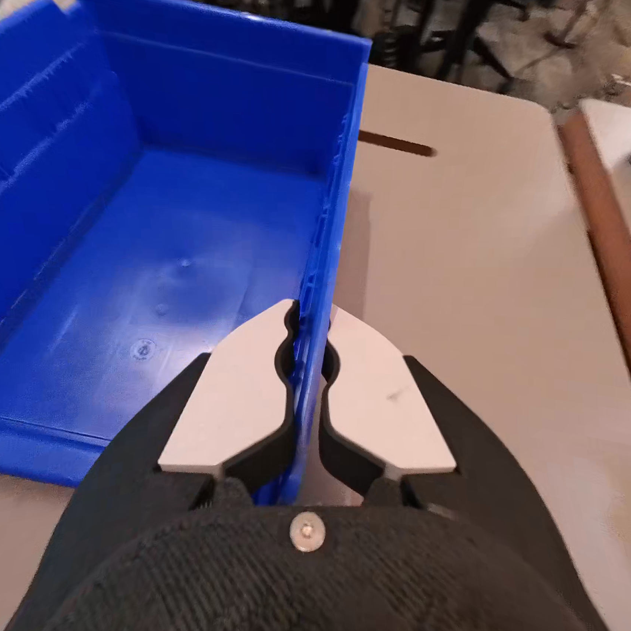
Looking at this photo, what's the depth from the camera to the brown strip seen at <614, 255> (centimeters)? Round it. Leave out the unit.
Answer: 29
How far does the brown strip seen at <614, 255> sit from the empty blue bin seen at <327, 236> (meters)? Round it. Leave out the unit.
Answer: 0.32
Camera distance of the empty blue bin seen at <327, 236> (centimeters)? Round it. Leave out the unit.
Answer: 14
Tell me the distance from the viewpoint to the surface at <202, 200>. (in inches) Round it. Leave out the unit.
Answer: 10
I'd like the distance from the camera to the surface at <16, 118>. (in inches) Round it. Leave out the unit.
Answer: 7
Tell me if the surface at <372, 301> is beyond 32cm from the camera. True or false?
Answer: false
